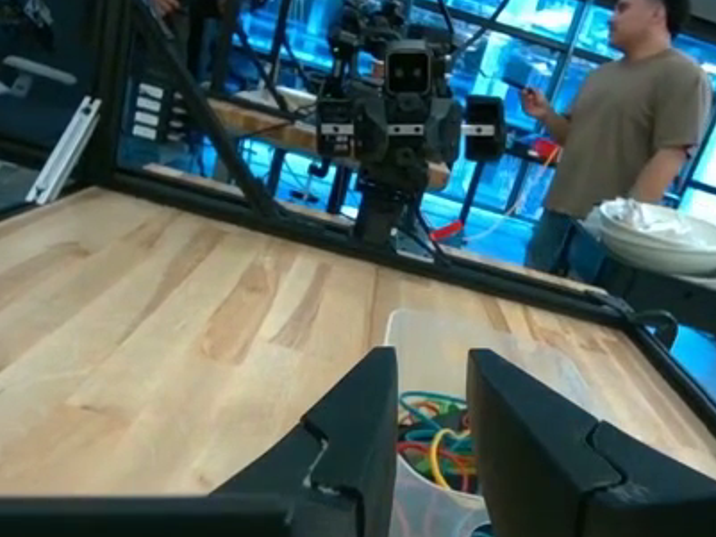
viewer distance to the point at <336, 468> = 6.2 cm
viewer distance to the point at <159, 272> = 56.6 cm
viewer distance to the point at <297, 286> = 62.3 cm
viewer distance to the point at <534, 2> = 398.6 cm
